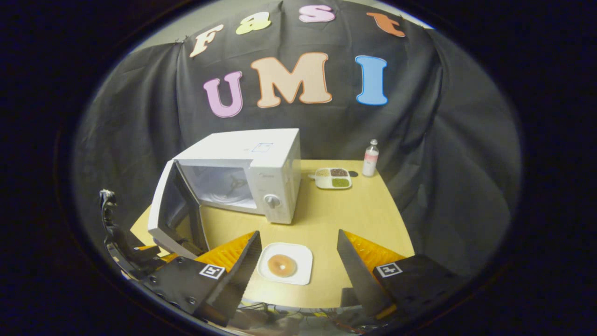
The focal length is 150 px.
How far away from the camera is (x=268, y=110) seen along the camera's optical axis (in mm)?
670

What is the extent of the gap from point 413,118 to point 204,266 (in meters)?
0.928

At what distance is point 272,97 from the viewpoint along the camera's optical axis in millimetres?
627

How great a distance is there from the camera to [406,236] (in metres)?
0.327

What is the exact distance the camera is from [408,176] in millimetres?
707

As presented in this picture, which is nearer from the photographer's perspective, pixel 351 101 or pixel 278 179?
pixel 278 179

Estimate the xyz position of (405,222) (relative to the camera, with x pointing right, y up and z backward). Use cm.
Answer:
(69.5, -38.1, -73.7)

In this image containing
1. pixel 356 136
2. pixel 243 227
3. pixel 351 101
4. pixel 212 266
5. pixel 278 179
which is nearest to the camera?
pixel 212 266

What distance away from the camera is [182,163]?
1.315 ft

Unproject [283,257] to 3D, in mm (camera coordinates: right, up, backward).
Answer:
(-43, -261, -335)

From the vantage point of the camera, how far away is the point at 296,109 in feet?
2.160

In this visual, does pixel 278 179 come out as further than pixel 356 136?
No

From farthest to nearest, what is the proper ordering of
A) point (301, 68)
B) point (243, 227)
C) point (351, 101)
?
point (351, 101), point (301, 68), point (243, 227)

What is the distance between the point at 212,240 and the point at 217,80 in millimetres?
853

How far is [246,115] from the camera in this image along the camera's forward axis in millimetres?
689

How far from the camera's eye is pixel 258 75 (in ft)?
1.823

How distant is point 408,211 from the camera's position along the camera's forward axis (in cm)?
73.0

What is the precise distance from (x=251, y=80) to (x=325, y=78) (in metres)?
0.361

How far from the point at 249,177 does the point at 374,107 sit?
663mm

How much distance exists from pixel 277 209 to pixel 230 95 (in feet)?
2.239

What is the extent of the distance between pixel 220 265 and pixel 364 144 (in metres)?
0.788

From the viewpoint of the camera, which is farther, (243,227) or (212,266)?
(243,227)

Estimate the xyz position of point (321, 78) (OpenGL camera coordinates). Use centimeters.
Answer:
(10.0, 48.4, -55.0)
